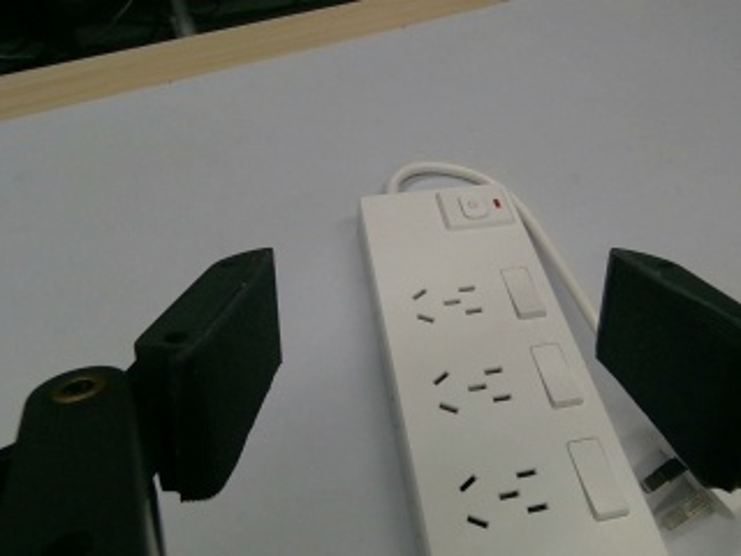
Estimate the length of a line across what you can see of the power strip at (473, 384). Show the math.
True size ≈ 8.5 cm
Edge pixels: (393, 400), (581, 363)
Apparent size = √((581 − 393)² + (400 − 363)²) = 192 px
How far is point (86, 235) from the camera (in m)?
0.286
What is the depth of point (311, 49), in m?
0.414
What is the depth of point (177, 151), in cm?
33.2
